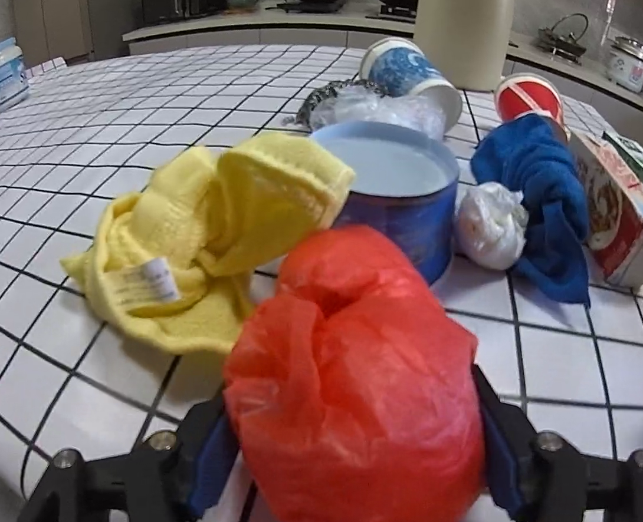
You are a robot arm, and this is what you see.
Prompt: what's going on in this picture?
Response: a gripper is at a table with a black and white grid pattern, with a bunched-up red bag between its jaws and cloths, cups and other containers scattered behind it.

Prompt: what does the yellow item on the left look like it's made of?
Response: soft fabric, like towel cloth

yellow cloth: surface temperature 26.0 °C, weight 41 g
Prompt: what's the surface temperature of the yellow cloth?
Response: the yellow cloth's surface temperature is 26.0 °C.

Prompt: What distance separates the blue tub at pixel column 398, row 193 from the blue towel at pixel column 547, row 204? Use a full sentence.
Response: The 3D distance between the blue tub at pixel column 398, row 193 and the blue towel at pixel column 547, row 204 comes to 9.3 centimeters.

